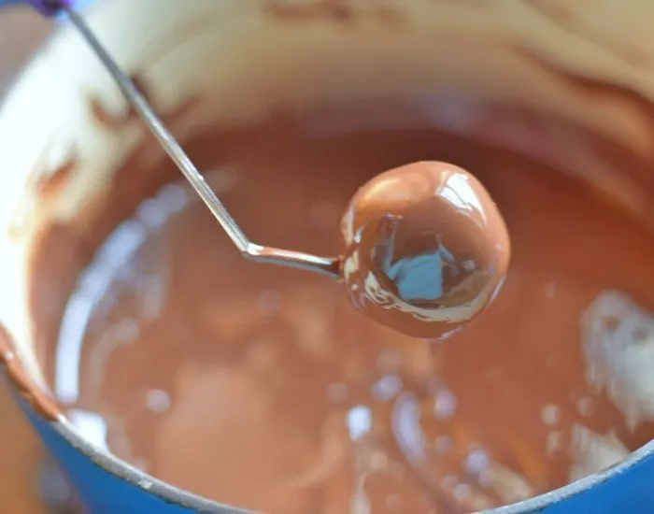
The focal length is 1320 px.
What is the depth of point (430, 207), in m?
0.23
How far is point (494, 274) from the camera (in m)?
0.24
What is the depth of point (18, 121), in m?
0.29
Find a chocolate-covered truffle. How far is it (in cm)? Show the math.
Location: (423, 249)
Edge pixels: (416, 335), (431, 162)
Apparent size = sqrt((431 - 416)^2 + (335 - 162)^2) = 174 px
Actual size ≈ 3.1 cm
Distance from the camera = focal length * actual size / apparent size = 1320 * 3.1 / 174 = 23.5 cm
